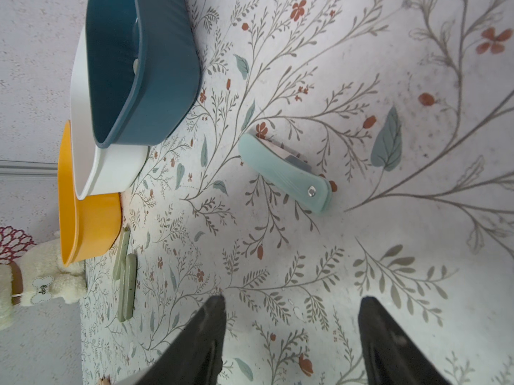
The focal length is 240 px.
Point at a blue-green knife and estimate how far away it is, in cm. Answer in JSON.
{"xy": [279, 166], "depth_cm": 18.0}
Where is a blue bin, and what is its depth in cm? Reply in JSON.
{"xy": [150, 96], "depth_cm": 23.3}
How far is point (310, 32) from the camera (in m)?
0.17
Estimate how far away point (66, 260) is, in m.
0.45
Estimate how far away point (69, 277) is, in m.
0.59
